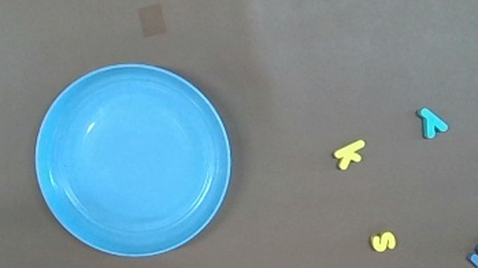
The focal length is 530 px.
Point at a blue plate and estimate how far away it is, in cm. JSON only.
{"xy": [134, 145], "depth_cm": 55.6}
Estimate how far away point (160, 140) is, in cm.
55.6
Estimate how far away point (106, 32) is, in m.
0.543
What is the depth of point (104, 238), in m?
0.560
